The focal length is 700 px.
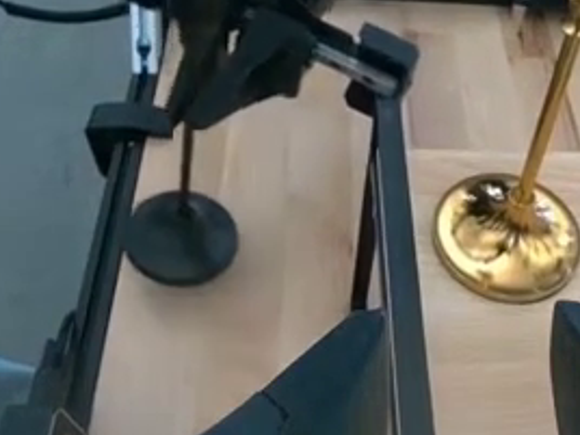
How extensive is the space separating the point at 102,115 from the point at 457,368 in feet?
1.19

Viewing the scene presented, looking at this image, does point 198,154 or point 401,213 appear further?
point 198,154

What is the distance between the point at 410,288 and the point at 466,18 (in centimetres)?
43.2

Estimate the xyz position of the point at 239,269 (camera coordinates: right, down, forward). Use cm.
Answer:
(-3.1, 3.4, 46.8)

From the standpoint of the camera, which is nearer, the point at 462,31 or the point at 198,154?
the point at 198,154

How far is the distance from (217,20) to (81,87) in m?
1.42

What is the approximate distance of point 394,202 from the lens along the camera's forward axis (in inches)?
10.82

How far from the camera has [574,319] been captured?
0.09 metres

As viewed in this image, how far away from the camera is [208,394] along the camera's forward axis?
41.9 cm

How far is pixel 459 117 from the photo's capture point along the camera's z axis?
54.2 cm

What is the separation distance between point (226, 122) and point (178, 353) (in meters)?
0.19

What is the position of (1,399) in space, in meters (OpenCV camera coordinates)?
(-0.338, 0.217, 0.900)

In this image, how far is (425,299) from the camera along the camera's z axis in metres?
0.28

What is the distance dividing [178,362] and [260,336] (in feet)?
0.16

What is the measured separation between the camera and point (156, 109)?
54.0cm

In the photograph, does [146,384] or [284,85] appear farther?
[146,384]

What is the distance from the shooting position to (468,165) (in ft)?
1.07

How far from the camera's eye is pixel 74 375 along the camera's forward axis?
0.42 meters

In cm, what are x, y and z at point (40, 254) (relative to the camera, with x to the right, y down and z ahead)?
(-46.7, 7.0, 143.1)

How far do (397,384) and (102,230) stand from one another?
0.31 metres

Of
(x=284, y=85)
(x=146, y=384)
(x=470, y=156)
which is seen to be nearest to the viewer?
(x=470, y=156)

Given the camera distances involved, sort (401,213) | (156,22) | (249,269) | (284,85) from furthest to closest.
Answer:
(156,22) → (249,269) → (284,85) → (401,213)

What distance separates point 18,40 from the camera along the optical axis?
1.79 metres
